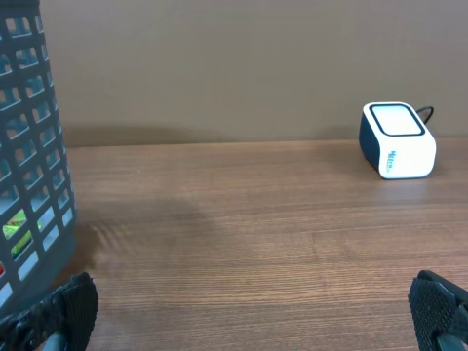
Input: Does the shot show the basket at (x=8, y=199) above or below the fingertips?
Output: above
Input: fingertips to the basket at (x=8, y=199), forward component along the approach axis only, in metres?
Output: ~0.14 metres
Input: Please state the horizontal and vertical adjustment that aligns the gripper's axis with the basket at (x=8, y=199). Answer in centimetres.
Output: 19 centimetres to the left, 5 centimetres down
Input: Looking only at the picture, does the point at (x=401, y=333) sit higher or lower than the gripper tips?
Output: lower
